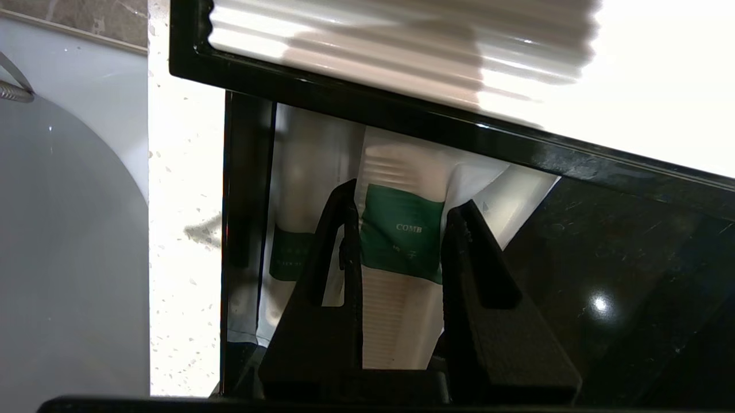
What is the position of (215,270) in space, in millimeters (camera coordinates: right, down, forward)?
(-84, 33, 204)

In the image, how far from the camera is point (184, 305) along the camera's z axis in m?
0.216

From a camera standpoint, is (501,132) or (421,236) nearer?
(501,132)

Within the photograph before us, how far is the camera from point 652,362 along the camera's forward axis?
0.551ft

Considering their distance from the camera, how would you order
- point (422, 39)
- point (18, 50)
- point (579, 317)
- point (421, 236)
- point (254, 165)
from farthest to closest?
point (18, 50), point (579, 317), point (254, 165), point (421, 236), point (422, 39)

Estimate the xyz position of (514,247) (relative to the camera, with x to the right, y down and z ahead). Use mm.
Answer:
(62, 15, 156)

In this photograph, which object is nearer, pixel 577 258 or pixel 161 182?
pixel 577 258

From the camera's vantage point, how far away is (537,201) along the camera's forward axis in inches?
5.39

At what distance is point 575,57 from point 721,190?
4.6 centimetres

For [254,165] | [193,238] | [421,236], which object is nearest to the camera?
[421,236]

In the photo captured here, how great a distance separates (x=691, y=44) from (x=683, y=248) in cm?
9.6

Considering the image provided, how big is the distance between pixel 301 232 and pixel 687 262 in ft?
0.510

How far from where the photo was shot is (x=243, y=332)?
183 mm

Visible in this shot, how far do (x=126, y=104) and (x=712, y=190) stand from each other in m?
0.507

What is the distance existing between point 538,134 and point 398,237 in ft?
0.171

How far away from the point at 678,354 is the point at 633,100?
0.140 meters

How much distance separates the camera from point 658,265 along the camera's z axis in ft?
0.484

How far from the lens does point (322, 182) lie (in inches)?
5.85

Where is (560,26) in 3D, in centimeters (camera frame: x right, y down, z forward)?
(4.3, -4.1, 8.2)

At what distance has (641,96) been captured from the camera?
8.5 centimetres

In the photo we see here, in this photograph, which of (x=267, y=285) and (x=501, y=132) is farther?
(x=267, y=285)

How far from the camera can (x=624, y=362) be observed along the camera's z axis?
172 mm

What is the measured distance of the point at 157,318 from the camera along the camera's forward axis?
22.3 centimetres
